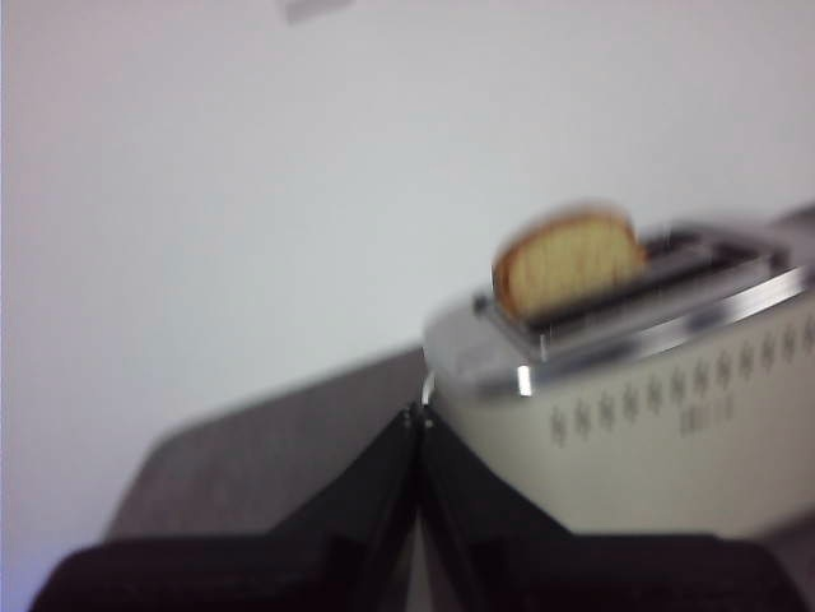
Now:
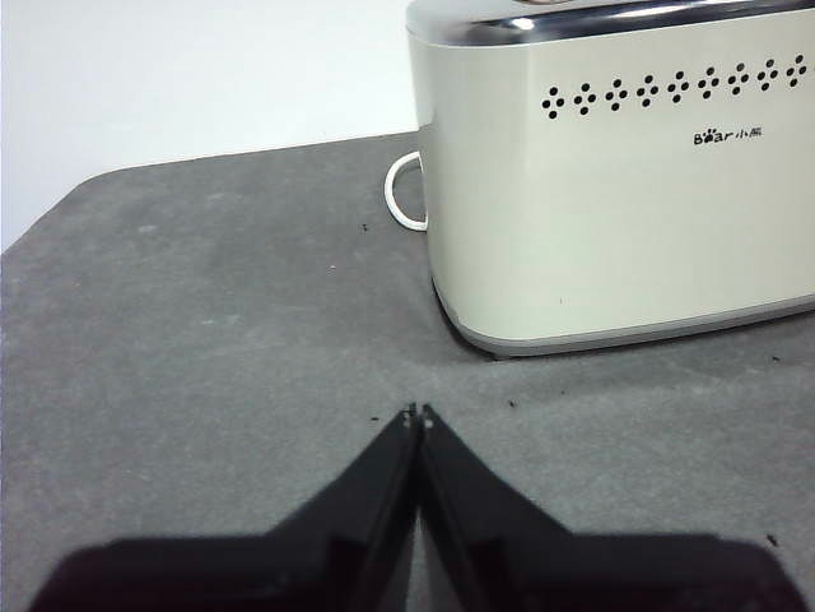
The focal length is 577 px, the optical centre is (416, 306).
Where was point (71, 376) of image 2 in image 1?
out of view
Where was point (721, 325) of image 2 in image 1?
hidden
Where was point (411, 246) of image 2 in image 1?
hidden
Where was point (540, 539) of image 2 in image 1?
on the gripper
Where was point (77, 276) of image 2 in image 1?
hidden
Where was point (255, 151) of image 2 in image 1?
[303, 387]
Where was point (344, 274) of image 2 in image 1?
hidden
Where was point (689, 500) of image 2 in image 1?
out of view
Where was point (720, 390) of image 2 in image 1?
out of view
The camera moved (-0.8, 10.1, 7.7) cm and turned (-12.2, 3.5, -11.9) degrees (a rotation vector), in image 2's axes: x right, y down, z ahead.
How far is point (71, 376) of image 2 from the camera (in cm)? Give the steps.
Same point in image 1: out of view, so can't triangulate
Estimated depth ≈ 37.9 cm
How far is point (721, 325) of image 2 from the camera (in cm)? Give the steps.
Same point in image 1: hidden, so can't triangulate
Estimated depth ≈ 32.9 cm
